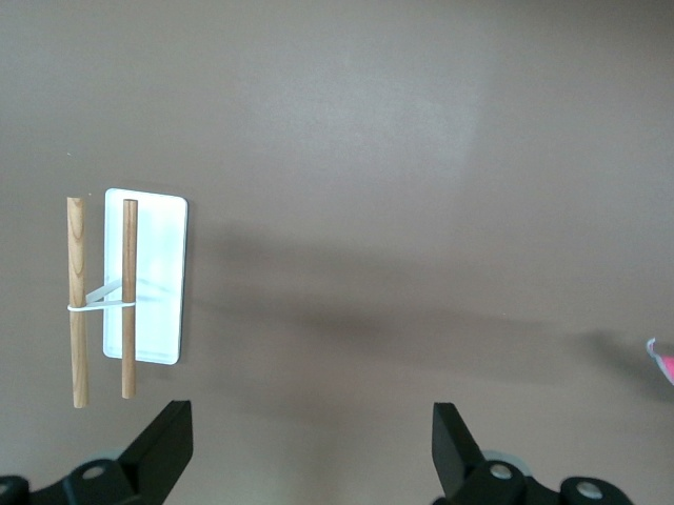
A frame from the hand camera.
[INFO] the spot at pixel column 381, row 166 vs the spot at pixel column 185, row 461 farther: the spot at pixel column 381, row 166
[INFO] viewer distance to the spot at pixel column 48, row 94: 0.512 meters
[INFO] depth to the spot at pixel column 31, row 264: 0.554 meters
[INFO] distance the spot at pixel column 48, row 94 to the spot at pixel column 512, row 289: 0.660 meters
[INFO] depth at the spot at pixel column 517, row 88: 0.513 meters
